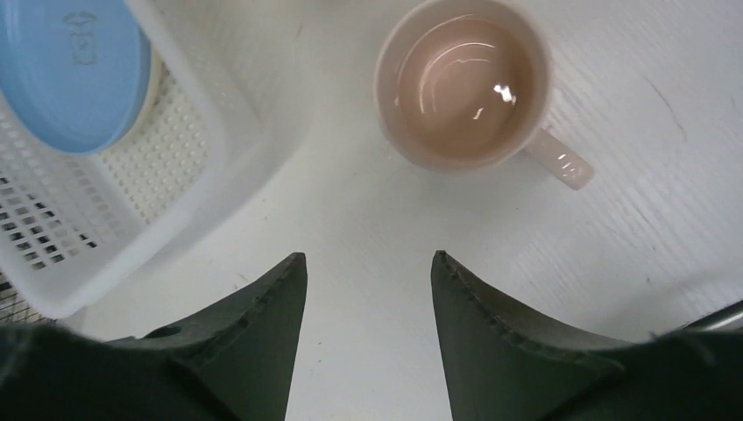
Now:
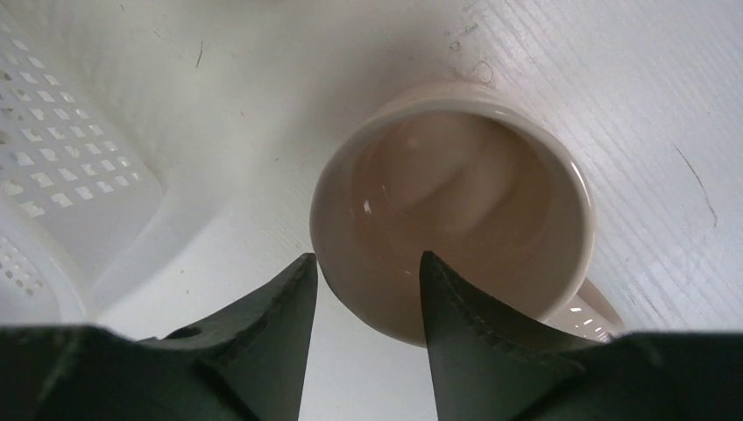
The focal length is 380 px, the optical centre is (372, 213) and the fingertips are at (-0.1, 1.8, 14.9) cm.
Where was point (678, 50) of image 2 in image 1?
[636, 4]
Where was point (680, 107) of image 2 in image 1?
[643, 45]
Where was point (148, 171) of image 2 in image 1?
[252, 114]
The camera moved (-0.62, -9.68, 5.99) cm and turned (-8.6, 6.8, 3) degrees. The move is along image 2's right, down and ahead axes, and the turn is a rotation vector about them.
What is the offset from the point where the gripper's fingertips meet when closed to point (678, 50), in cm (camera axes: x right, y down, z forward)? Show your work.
In image 1: (636, 4)
Lens distortion: small
Without the rotation = (636, 4) rotated by (8.6, -6.8, -3) degrees = (583, -71)
Disparity in y = -71 - 50 = -121 px
Pixels from centre = -71 - 213 = -284 px
Depth = (focal length * move down - pixels from centre * move ahead) / disparity = (380 * (-9.68) - (-284) * 5.99) / (-121) = (-3678.4 - (-1701.16)) / (-121) = -1977.24 / (-121) = 16.3 cm
Right of the camera ≈ 13.3 cm
Down from the camera ≈ -7.1 cm
From the fingertips = (right, down, depth) - fingertips = (13.3, -7.1, 16.3) - (-0.1, 1.8, 14.9) = (13.4, -8.9, 1.4) cm
If I closed now, would that point be between the fingertips? no
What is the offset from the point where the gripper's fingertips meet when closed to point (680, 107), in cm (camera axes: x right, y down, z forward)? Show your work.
In image 1: (643, 45)
Lens distortion: small
Without the rotation = (643, 45) rotated by (8.6, -6.8, -3) degrees = (588, -26)
Disparity in y = -26 - 107 = -133 px
Pixels from centre = -26 - 213 = -239 px
Depth = (focal length * move down - pixels from centre * move ahead) / disparity = (380 * (-9.68) - (-239) * 5.99) / (-133) = (-3678.4 - (-1431.61)) / (-133) = -2246.79 / (-133) = 16.9 cm
Right of the camera ≈ 13.9 cm
Down from the camera ≈ -4.8 cm
From the fingertips = (right, down, depth) - fingertips = (13.9, -4.8, 16.9) - (-0.1, 1.8, 14.9) = (14.0, -6.6, 2.0) cm
If I closed now, would that point be between the fingertips? no
